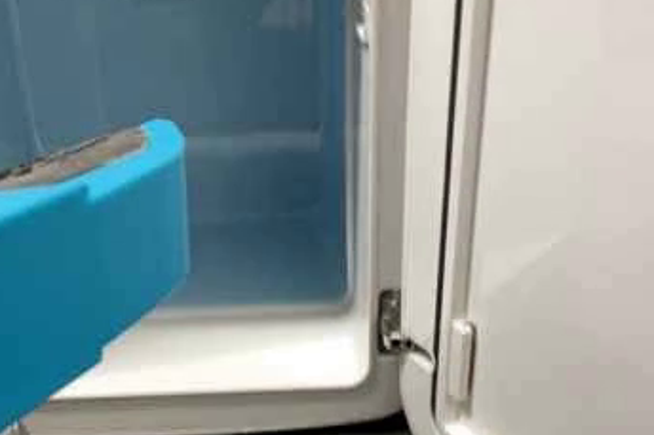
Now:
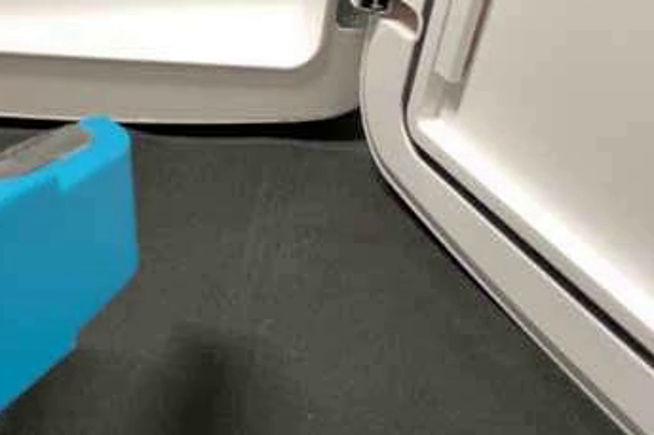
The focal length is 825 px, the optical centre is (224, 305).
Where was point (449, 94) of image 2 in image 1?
[462, 407]
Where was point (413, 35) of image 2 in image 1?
[430, 367]
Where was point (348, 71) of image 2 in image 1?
[392, 384]
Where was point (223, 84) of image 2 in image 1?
[302, 400]
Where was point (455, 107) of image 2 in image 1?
[468, 415]
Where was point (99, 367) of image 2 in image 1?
out of view
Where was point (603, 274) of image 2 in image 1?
out of view
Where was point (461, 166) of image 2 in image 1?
out of view
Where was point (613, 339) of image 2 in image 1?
out of view
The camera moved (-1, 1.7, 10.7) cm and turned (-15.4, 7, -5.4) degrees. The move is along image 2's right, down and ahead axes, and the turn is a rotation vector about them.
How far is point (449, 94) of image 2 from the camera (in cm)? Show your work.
Match in image 1: (462, 407)
Lens distortion: small
With the camera's turn undone = (462, 407) rotated by (15.4, -7, 5.4) degrees = (356, 201)
Parallax in y = 201 − 94 = 107 px
Pixels from centre = 201 − 305 = -104 px
Depth = (focal length × move down − pixels from centre × move ahead) / parallax = (825 × 1.7 − (-104) × 10.7) / 107 = (1402.5 − (-1112.8)) / 107 = 2515.3 / 107 = 23.5 cm
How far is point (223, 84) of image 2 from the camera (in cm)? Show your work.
Match in image 1: (302, 400)
Lens distortion: small
With the camera's turn undone = (302, 400) rotated by (15.4, -7, 5.4) degrees = (202, 179)
Parallax in y = 179 − 84 = 95 px
Pixels from centre = 179 − 305 = -126 px
Depth = (focal length × move down − pixels from centre × move ahead) / parallax = (825 × 1.7 − (-126) × 10.7) / 95 = (1402.5 − (-1348.2)) / 95 = 2750.7 / 95 = 29.0 cm
